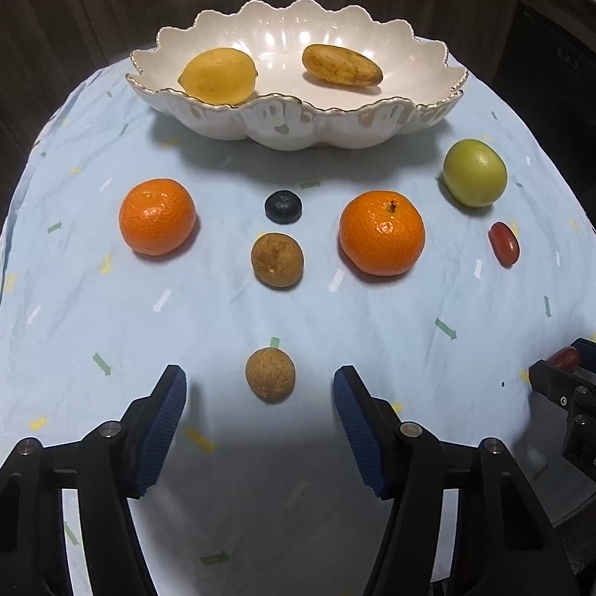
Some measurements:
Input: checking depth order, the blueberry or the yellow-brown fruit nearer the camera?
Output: blueberry
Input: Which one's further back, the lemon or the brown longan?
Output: lemon
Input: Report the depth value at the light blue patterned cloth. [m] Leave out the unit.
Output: 0.127
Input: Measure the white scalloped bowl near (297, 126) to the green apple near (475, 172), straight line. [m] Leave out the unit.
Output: 0.116
